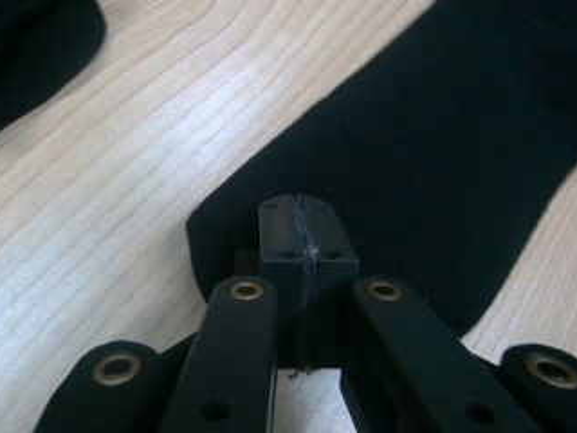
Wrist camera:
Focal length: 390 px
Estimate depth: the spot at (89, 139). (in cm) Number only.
11.4
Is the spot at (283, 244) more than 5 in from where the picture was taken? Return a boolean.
false
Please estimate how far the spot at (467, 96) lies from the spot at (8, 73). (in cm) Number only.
15.3
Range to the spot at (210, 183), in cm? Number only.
11.7
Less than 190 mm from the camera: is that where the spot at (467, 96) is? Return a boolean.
true
